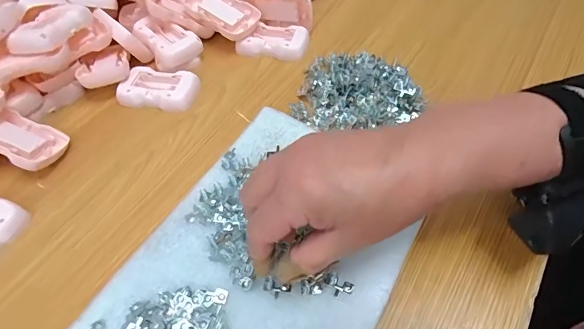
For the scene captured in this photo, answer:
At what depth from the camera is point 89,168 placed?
390 mm

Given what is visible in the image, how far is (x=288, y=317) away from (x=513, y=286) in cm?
16.9

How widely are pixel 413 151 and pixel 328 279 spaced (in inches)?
4.74

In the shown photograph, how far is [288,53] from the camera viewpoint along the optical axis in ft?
1.54

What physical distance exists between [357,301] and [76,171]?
29.6cm

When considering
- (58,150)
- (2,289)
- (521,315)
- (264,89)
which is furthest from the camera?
(264,89)

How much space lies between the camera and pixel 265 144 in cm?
38.1

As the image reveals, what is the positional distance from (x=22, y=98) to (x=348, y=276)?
38.6 cm

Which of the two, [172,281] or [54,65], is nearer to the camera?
[172,281]

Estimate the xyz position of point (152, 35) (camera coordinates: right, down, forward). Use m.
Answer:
(-0.168, -0.156, 0.472)

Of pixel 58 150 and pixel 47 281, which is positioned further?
pixel 58 150

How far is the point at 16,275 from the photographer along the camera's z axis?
1.085 feet

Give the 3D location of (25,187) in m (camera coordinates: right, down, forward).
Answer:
(-0.255, 0.022, 0.374)

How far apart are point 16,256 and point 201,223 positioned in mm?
166

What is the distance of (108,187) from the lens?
1.244 ft

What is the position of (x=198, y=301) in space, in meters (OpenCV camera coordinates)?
(-0.068, 0.100, 0.285)

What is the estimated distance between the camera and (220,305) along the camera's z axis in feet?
0.94

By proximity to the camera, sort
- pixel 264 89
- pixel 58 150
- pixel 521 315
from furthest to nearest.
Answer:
pixel 264 89
pixel 58 150
pixel 521 315

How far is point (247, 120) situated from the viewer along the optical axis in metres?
0.42

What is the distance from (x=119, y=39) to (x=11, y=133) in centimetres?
15.5

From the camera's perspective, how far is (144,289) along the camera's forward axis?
297 millimetres

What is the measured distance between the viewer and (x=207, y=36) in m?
0.50
